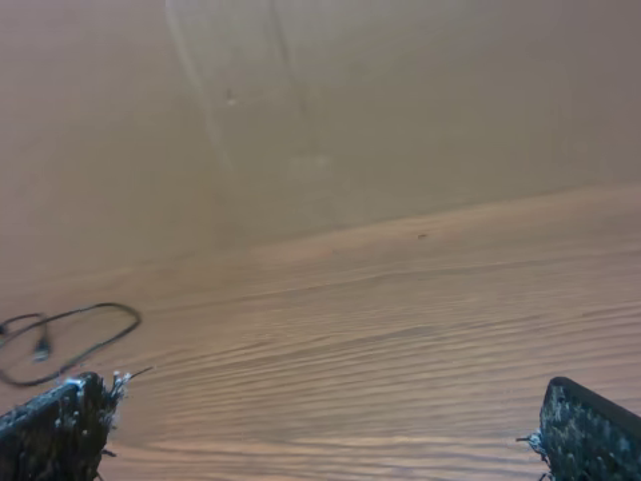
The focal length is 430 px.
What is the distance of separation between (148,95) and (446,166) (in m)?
0.434

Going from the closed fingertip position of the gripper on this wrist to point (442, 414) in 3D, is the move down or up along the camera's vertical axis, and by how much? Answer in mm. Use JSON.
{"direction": "down", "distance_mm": 91}

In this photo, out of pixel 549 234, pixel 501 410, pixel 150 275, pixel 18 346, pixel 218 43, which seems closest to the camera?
pixel 501 410

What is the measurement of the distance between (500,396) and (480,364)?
0.117 ft

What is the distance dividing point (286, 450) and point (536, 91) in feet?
1.596

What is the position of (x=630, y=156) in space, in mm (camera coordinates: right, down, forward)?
(391, -105, 529)

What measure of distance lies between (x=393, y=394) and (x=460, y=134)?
0.364 m

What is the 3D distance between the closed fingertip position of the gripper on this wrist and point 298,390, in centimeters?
29.7

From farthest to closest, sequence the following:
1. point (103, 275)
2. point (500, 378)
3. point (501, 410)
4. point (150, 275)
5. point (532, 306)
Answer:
point (103, 275)
point (150, 275)
point (532, 306)
point (500, 378)
point (501, 410)

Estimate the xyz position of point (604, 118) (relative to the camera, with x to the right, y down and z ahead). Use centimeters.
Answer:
(34.8, -15.0, 51.6)

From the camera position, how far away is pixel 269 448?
0.328 metres

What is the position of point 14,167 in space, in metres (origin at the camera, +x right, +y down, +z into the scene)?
(-0.518, -0.123, 0.743)

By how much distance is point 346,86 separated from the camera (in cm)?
56.3

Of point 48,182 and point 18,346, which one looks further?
point 48,182

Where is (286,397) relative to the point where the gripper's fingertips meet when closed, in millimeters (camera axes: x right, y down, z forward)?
(-32, 100, 278)

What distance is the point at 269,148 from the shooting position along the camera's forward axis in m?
0.626

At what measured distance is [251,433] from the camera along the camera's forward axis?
1.139 ft

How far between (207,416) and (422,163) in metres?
0.408

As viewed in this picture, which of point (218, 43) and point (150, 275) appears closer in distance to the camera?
point (218, 43)

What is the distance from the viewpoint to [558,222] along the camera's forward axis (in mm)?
495

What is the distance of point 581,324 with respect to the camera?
1.133 feet

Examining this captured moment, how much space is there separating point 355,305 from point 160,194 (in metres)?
0.403

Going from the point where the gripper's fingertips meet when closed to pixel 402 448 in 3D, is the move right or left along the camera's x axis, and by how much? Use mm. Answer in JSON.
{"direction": "right", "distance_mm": 54}

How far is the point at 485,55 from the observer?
0.512 metres

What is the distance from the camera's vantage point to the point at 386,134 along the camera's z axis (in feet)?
1.905

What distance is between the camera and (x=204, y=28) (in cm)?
56.7
